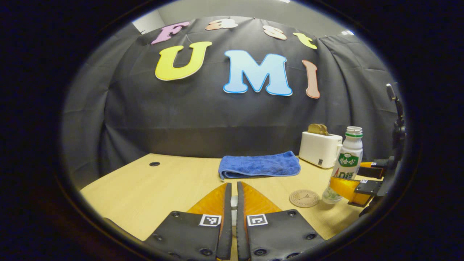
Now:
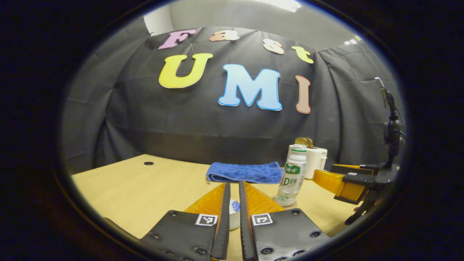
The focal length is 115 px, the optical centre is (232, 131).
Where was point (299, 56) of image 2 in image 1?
[302, 42]
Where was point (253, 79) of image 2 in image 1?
[258, 64]
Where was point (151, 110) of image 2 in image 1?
[151, 106]
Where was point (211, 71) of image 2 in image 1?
[212, 59]
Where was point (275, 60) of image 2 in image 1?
[279, 45]
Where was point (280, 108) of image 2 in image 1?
[290, 93]
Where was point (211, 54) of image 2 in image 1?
[210, 42]
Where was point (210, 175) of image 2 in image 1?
[223, 172]
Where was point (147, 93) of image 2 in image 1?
[145, 88]
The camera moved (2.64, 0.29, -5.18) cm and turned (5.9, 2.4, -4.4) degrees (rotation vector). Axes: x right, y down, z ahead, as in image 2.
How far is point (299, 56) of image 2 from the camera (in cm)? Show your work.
Match in image 1: (302, 42)
Lens distortion: too large to triangulate
Depth by eye ≈ 70.4 cm
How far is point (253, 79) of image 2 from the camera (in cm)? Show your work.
Match in image 1: (258, 64)
Lens distortion: too large to triangulate
Depth by eye ≈ 65.4 cm
